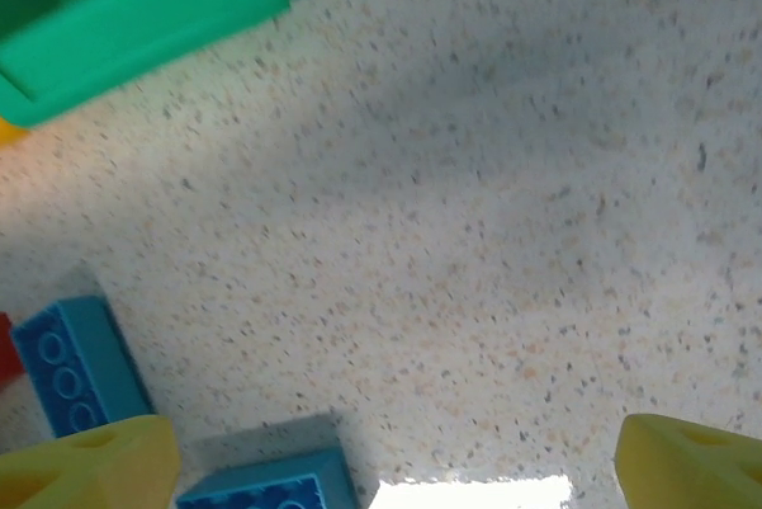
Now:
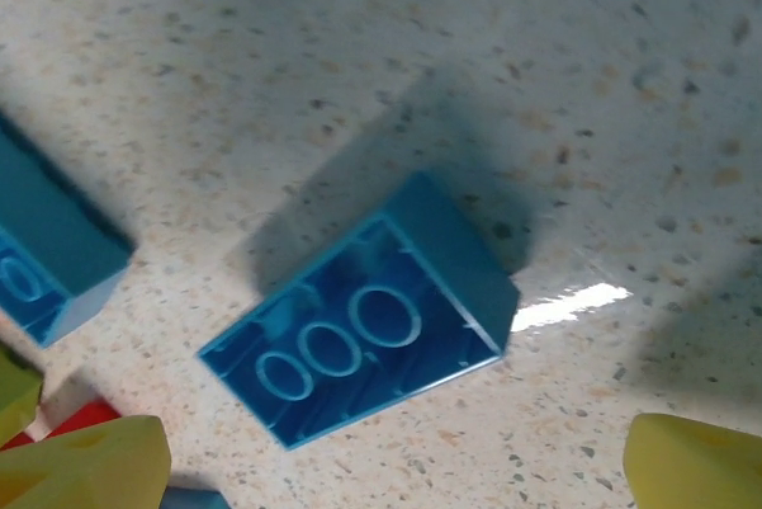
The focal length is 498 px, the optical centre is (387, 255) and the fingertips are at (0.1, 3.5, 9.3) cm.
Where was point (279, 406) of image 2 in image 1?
out of view
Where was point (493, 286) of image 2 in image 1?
out of view
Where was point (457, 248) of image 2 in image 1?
[339, 495]
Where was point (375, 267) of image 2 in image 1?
[297, 492]
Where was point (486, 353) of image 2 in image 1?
out of view
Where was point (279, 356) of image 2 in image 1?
out of view
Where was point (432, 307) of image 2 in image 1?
out of view
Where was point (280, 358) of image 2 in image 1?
out of view
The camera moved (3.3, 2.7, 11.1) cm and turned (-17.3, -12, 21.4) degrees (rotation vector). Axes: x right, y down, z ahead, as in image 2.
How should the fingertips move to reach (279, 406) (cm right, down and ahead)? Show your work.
In image 1: out of view, so can't triangulate
Depth by eye ≈ 11.7 cm
Right of the camera = (x − centre x) × depth / focal length = (279 − 387) × 11.7 / 498 = -2.5 cm
Down from the camera = (y − centre y) × depth / focal length = (406 − 255) × 11.7 / 498 = 3.5 cm
From the fingertips = (right, down, depth) − fingertips = (-2.5, 3.5, 11.7) − (0.1, 3.5, 9.3) = (-2.6, 0.0, 2.4) cm
Would closing now pinch that exact spot? no
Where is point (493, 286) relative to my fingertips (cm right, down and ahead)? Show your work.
In image 1: out of view, so can't triangulate
Depth by eye ≈ 9.1 cm
Right of the camera = (x − centre x) × depth / focal length = (493 − 387) × 9.1 / 498 = 1.9 cm
Down from the camera = (y − centre y) × depth / focal length = (286 − 255) × 9.1 / 498 = 0.6 cm
From the fingertips = (right, down, depth) − fingertips = (1.9, 0.6, 9.1) − (0.1, 3.5, 9.3) = (1.8, -2.9, -0.2) cm
Would closing now pinch that exact spot? no
